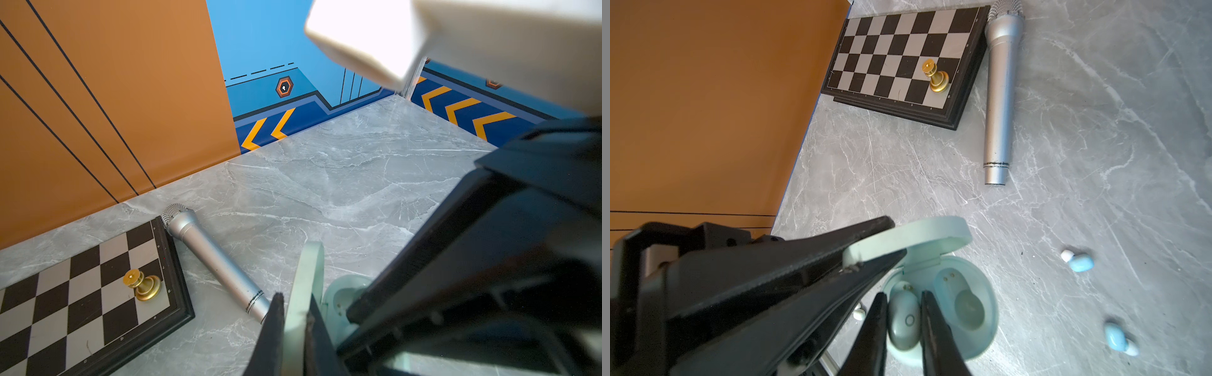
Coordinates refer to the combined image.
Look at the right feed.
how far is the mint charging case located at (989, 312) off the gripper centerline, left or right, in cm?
right 3.7 cm
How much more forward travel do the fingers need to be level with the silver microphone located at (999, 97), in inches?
8.8 in
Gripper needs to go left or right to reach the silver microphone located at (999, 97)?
right
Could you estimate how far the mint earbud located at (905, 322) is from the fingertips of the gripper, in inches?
0.3 in
